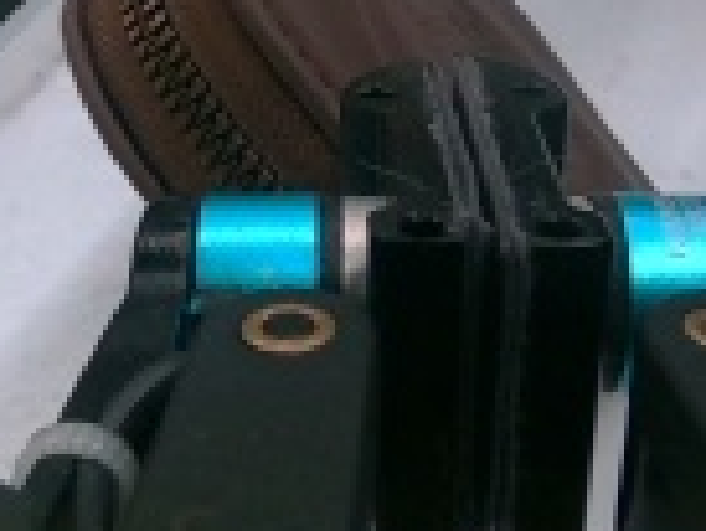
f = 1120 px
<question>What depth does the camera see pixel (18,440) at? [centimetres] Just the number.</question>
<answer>19.3</answer>
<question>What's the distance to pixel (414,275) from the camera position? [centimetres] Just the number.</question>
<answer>8.5</answer>
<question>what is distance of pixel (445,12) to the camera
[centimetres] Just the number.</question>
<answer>15.4</answer>
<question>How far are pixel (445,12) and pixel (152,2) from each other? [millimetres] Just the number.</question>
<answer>41</answer>
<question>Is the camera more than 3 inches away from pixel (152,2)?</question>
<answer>yes</answer>
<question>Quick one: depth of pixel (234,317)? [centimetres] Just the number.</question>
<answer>7.6</answer>
